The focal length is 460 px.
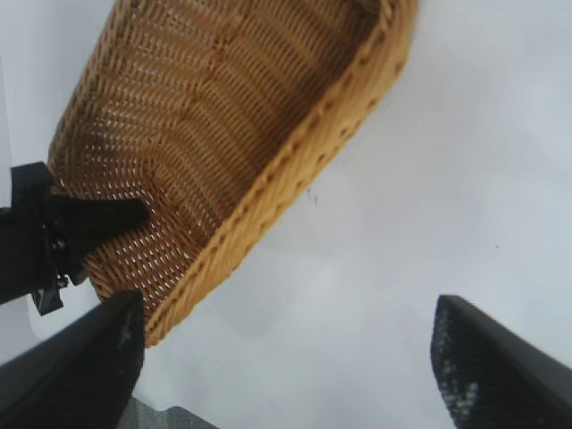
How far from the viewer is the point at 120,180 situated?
37.8 centimetres

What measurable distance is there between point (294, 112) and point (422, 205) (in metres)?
0.107

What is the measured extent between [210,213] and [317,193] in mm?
102

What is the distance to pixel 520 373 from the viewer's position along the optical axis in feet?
0.271

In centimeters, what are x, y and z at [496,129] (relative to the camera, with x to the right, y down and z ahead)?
(11.1, -4.0, 24.7)

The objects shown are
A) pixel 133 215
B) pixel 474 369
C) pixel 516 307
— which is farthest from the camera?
pixel 133 215

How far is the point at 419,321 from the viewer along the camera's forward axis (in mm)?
283

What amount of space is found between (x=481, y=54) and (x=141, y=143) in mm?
261

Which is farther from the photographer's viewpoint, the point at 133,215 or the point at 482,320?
the point at 133,215

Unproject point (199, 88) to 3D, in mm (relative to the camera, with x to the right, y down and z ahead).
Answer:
(-70, -91, 360)

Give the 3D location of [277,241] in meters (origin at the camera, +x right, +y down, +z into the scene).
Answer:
(-0.009, 0.028, 0.348)

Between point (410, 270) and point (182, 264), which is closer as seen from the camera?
point (410, 270)

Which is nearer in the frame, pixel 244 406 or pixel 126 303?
pixel 126 303

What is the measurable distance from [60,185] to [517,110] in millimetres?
312

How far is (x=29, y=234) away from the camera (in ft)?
0.976

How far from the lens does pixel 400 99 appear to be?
27.8 cm

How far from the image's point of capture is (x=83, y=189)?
359 millimetres

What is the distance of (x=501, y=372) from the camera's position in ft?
0.291

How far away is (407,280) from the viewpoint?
0.285m

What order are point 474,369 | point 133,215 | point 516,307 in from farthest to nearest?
point 133,215
point 516,307
point 474,369

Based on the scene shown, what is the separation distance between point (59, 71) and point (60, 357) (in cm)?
53.2

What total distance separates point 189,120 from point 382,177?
17.3 centimetres

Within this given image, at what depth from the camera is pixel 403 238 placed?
0.932 ft
